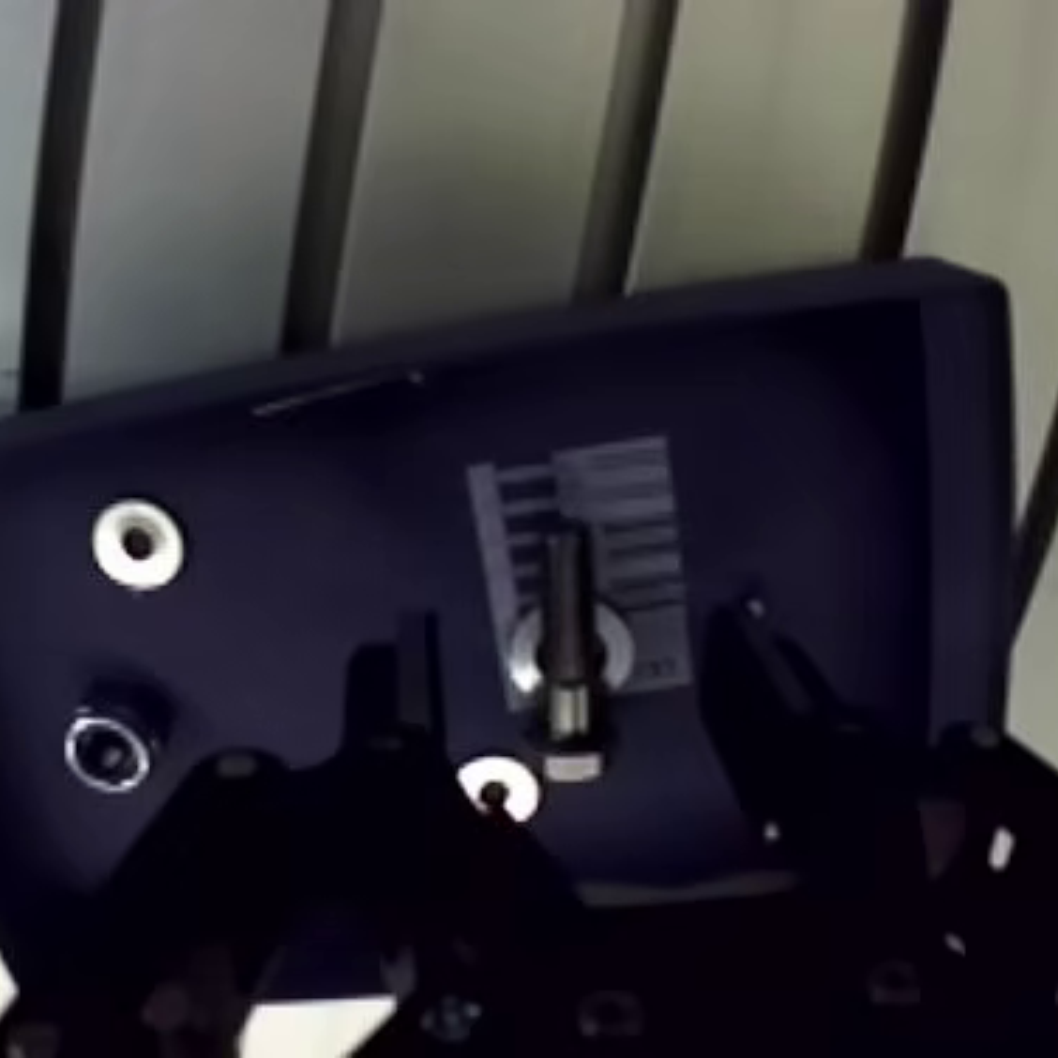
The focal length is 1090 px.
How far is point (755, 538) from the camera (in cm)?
19.1
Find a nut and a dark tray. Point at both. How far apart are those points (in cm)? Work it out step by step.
Nut: at (105, 749), depth ~ 21.2 cm
Dark tray: at (806, 423), depth ~ 18.2 cm
Gap in the image plane ~ 14.7 cm
Depth gap = 21.2 - 18.2 = 3.0 cm
Distance = sqrt(gap in the image plane**2 + depth gap**2) = sqrt(14.7**2 + 3.0**2) = 15.0 cm
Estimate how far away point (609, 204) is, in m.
0.18
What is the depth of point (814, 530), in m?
0.19
